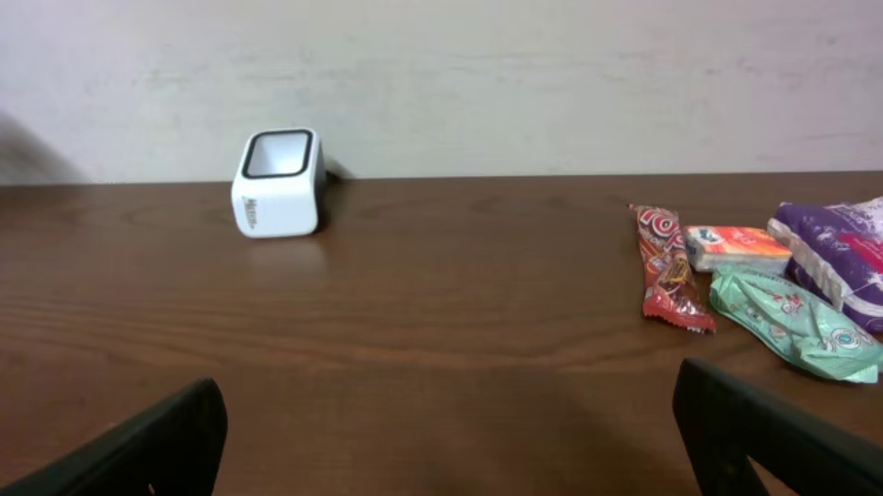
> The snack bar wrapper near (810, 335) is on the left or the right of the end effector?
right
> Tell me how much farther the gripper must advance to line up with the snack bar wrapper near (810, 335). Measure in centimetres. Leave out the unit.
17.1
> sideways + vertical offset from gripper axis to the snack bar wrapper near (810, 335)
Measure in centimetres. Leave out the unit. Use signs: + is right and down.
[24.5, 10.4]
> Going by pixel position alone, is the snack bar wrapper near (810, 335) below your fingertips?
no
